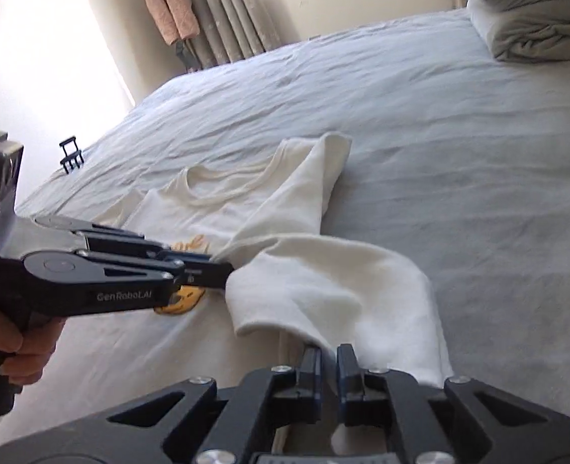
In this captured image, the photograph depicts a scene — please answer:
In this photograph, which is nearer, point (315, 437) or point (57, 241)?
point (315, 437)

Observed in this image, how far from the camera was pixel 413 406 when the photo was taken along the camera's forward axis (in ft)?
0.235

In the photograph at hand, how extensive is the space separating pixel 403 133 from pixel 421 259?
20.1 cm

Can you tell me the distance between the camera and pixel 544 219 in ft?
0.679

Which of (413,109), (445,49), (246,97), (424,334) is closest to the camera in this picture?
(424,334)

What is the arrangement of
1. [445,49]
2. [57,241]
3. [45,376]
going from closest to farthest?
1. [57,241]
2. [45,376]
3. [445,49]

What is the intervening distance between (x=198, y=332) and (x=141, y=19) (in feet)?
9.277

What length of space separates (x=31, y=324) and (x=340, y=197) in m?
0.258

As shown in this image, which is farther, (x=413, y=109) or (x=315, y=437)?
(x=413, y=109)

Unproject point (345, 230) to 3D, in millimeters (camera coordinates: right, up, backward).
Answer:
(45, 2, -279)

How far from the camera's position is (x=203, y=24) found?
94.18 inches

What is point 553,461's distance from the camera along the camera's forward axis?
1.66 inches

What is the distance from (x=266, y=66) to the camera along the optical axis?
1.164 meters

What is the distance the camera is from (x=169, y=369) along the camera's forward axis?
0.227 meters

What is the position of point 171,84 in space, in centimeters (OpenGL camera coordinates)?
(-56.8, 72.7, -168.5)

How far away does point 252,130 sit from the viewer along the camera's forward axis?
586 millimetres

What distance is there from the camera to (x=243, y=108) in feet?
2.391

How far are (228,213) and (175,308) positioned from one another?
12.6 cm

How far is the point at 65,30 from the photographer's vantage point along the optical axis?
5.960 ft

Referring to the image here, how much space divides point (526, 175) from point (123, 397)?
0.340m

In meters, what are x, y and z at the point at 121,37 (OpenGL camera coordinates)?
(-1.183, 1.376, -2.210)

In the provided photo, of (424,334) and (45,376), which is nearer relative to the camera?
(424,334)

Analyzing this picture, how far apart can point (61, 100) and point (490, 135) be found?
230.1 cm
